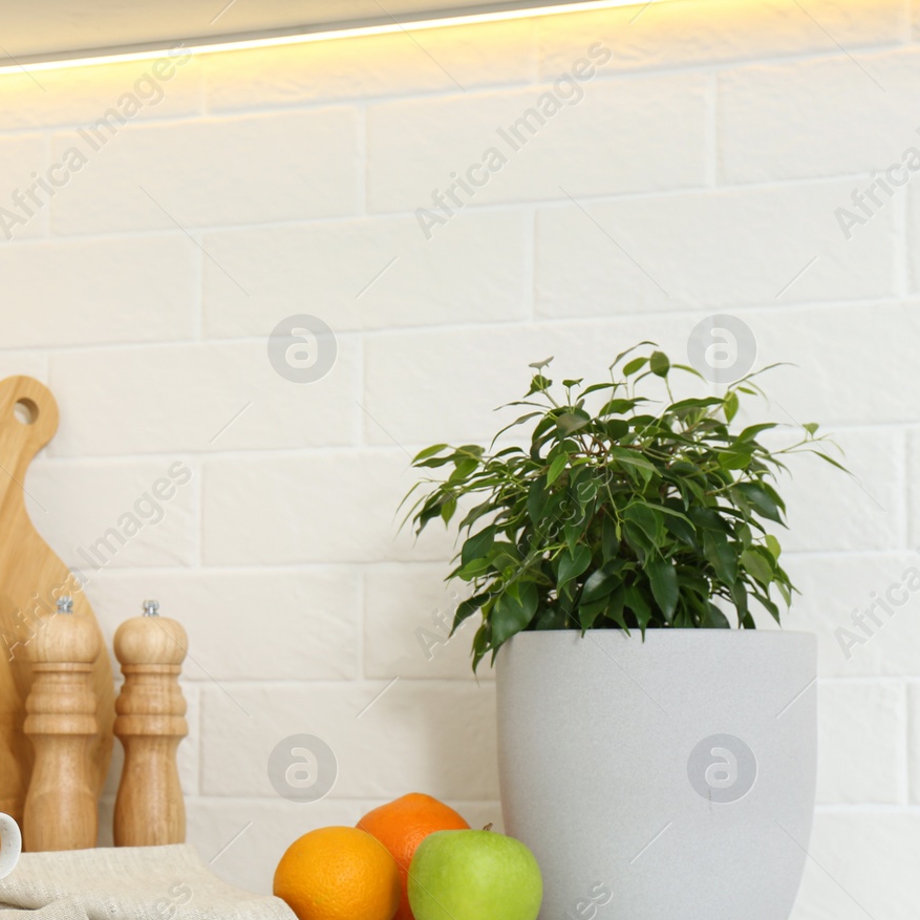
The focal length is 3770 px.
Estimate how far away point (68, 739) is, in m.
2.421
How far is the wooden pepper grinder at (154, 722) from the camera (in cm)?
243.7
